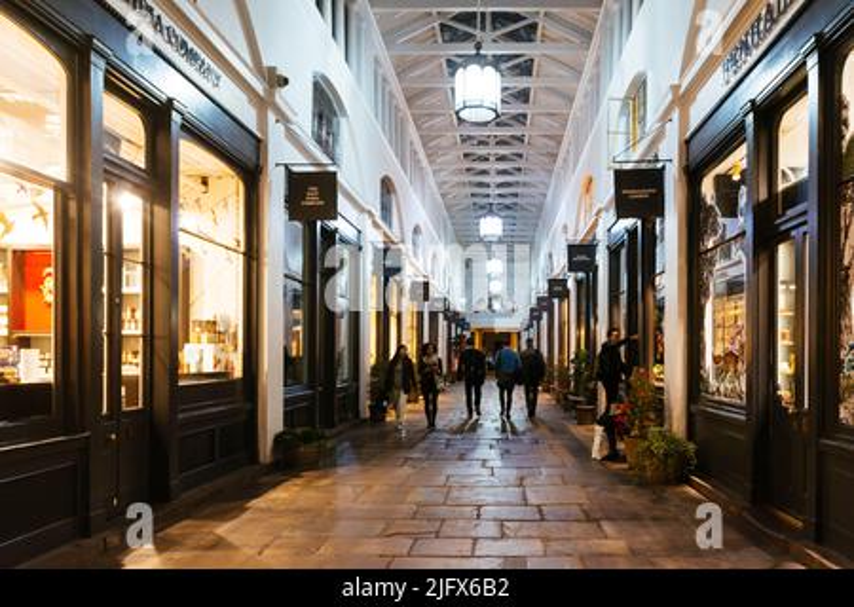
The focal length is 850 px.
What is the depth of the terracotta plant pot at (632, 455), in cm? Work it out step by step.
Endpoints: (632, 437), (630, 470)
Real span ~ 36.7 cm
Apparent span = sqrt((632 - 630)**2 + (470 - 437)**2) = 33 px
Depth = focal length * real span / apparent span = 850 * 36.7 / 33 = 945.3 cm
